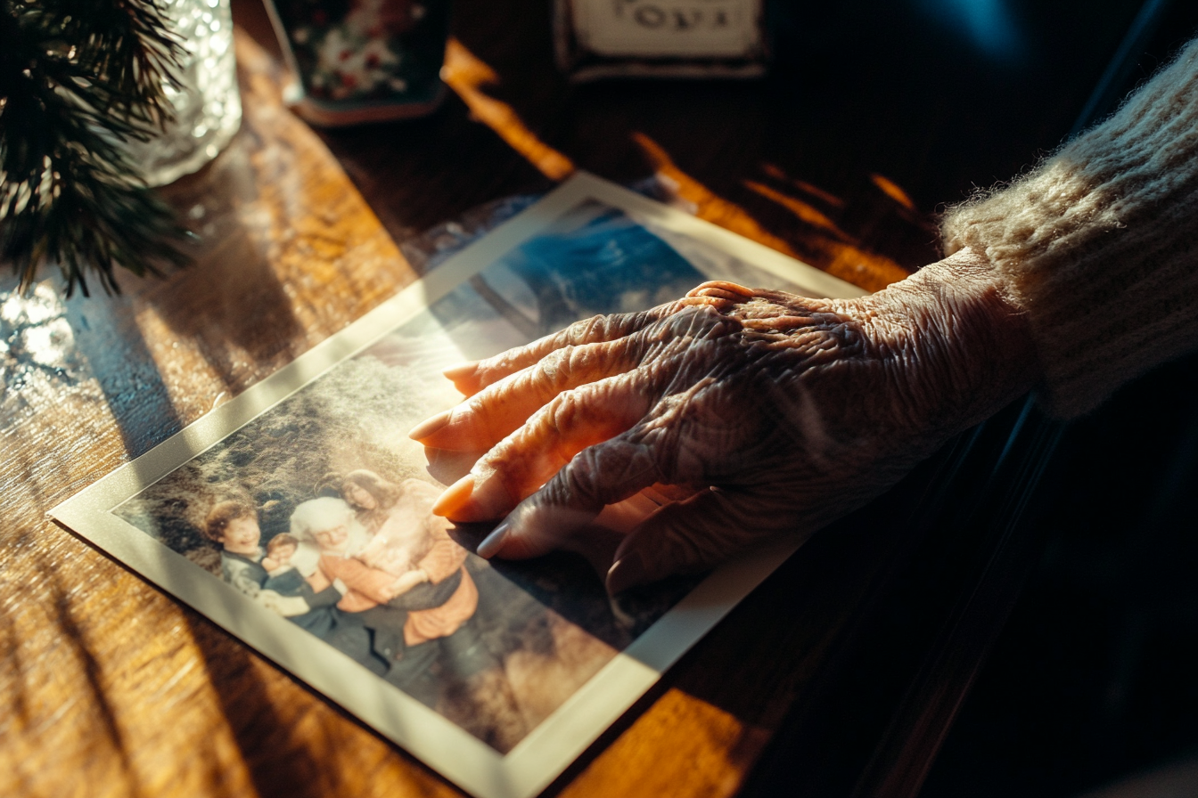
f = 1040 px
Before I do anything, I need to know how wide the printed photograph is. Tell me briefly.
Best guess: 16.0 centimeters.
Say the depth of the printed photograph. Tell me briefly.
That's 32.0 centimeters.
